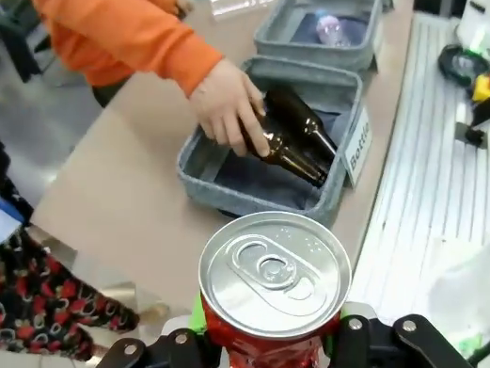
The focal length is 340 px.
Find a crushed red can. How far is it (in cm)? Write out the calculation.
Position in the image: (276, 272)
Edge pixels: (199, 283), (335, 328)
Apparent size = √((335 - 199)² + (328 - 283)²) = 143 px
Real size ≈ 4.8 cm
Distance from the camera = focal length · real size / apparent size = 340 · 4.8 / 143 = 11.4 cm
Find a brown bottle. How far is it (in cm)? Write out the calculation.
Position in the image: (288, 109)
Edge pixels: (291, 134), (313, 112)
Apparent size = √((313 - 291)² + (134 - 112)²) = 31 px
Real size ≈ 5.2 cm
Distance from the camera = focal length · real size / apparent size = 340 · 5.2 / 31 = 57.0 cm
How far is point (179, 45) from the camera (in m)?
0.441
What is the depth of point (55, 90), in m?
2.164
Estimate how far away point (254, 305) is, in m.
0.105
